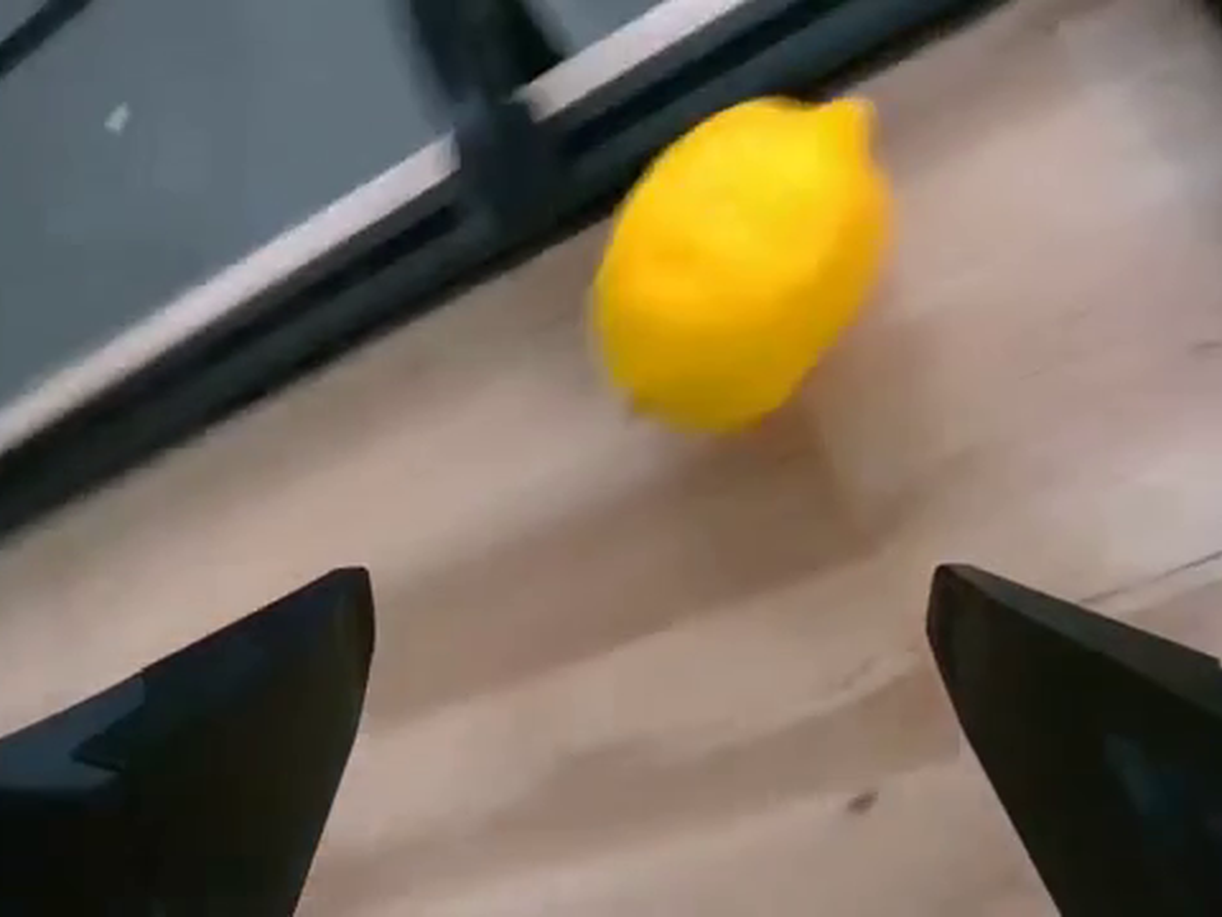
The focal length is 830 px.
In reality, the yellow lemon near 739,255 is 4.9 cm wide.
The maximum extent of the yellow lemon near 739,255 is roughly 6.9 cm.
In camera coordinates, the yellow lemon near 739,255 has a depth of 14.6 cm.
